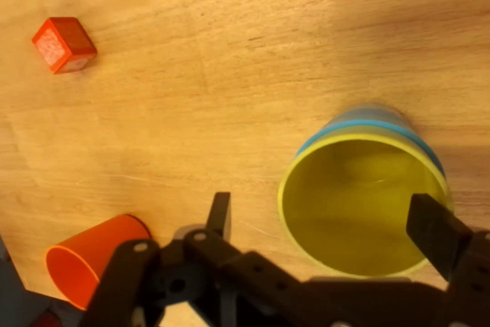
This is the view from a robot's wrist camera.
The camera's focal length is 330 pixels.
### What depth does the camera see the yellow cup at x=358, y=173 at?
9.8 inches

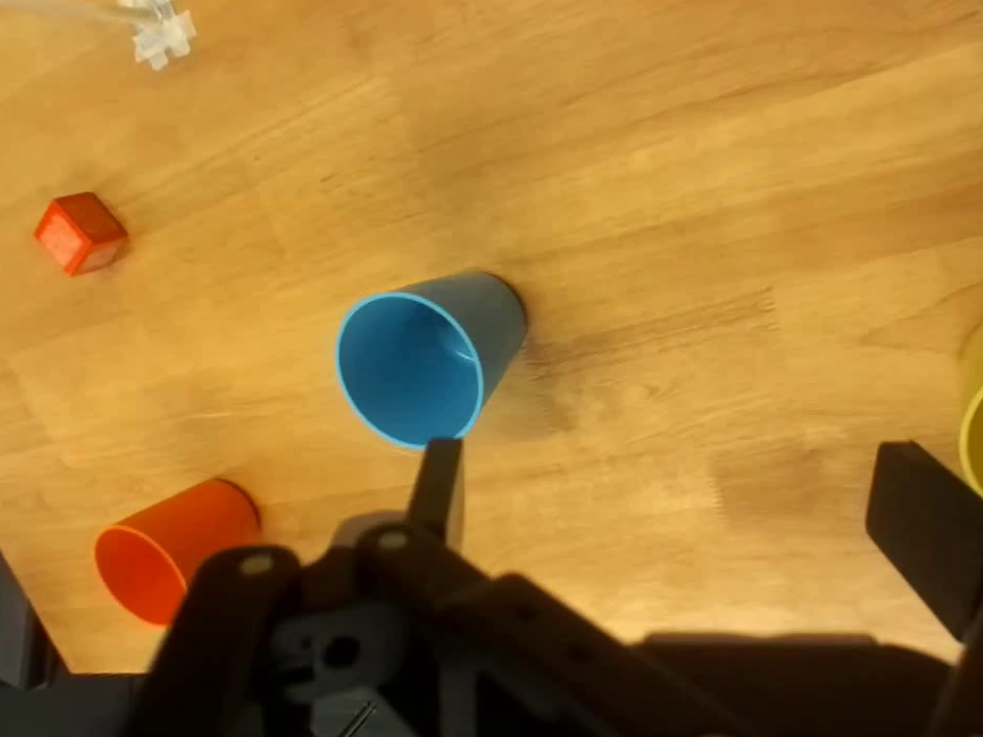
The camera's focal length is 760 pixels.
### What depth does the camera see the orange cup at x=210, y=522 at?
20.0 inches

